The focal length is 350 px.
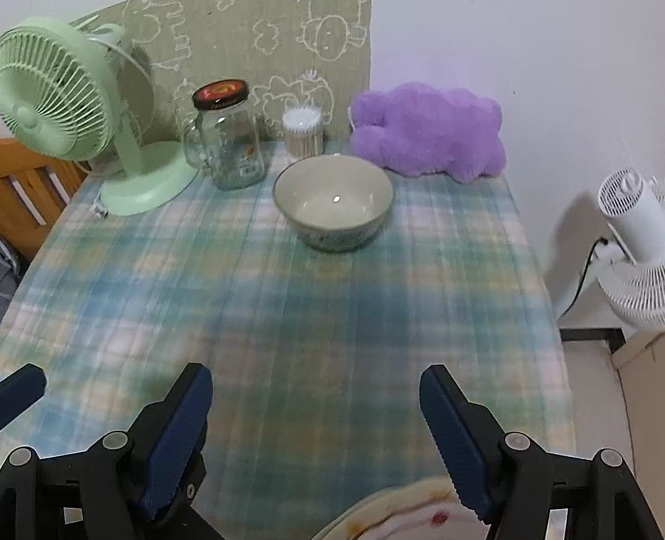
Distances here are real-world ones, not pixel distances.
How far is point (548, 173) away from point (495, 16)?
316 millimetres

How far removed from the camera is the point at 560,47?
367 millimetres

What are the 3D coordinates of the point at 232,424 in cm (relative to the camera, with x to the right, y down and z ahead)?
(-8.7, 13.5, 28.0)

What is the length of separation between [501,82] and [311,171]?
333mm

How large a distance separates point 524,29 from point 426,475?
0.560 metres

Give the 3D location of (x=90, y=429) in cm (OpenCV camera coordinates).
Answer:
(-23.8, 15.8, 26.3)

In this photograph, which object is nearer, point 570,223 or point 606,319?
point 570,223

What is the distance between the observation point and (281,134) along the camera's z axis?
1.800 ft

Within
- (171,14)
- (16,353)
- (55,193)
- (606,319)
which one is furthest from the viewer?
(606,319)

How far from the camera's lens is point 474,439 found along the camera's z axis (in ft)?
0.251

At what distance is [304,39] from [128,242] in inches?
14.57

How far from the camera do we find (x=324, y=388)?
302 millimetres

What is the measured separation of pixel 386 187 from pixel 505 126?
0.990 ft

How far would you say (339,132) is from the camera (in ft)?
1.774

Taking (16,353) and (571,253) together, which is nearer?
(16,353)

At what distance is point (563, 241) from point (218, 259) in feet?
2.374

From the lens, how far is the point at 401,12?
1.238ft

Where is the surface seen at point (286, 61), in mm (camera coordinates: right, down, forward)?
(-63, -305, 447)

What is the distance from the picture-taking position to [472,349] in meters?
0.321

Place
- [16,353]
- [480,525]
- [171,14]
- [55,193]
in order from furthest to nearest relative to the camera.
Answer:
[55,193] → [171,14] → [16,353] → [480,525]

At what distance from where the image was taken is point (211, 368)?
312mm

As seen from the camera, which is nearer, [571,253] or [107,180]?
[107,180]

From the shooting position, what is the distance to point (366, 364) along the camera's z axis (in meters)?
0.316
